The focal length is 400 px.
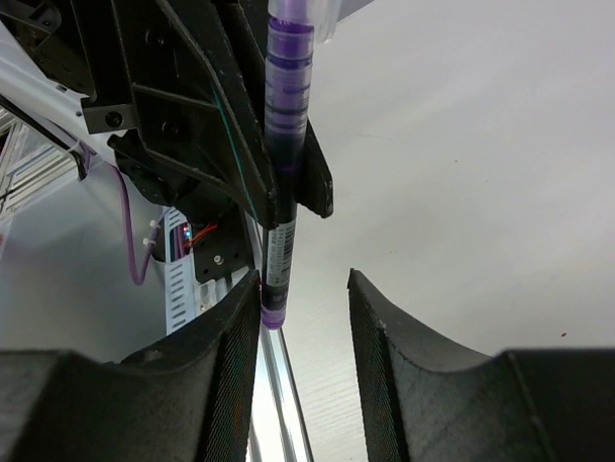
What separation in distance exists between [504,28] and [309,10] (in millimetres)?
477

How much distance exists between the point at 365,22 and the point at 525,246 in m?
0.427

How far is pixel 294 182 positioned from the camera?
0.334 feet

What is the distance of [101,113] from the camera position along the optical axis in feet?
0.489

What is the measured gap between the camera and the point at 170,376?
5.5 cm

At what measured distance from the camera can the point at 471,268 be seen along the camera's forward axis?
0.327m

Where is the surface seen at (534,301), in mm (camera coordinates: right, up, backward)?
(171, -53, -294)

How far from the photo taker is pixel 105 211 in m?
0.610

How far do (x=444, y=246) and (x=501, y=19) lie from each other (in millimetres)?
311

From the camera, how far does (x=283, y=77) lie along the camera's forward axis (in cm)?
9.2

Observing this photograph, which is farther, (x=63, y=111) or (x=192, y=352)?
(x=63, y=111)

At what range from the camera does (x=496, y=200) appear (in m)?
0.349

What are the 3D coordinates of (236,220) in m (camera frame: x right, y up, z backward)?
(-0.082, 0.012, -0.458)

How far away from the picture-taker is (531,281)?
30.2 centimetres

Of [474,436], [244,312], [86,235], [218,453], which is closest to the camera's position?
[474,436]

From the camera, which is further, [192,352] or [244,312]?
[244,312]

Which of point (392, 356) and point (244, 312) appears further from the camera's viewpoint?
point (244, 312)

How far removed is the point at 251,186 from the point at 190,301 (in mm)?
367

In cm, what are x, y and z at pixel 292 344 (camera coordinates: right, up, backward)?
(-1.4, -10.3, -36.2)

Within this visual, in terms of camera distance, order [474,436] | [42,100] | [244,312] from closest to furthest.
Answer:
[474,436] → [244,312] → [42,100]

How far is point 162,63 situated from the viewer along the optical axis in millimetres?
133

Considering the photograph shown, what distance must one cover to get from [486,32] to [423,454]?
0.523m

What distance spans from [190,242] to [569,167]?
0.400 meters
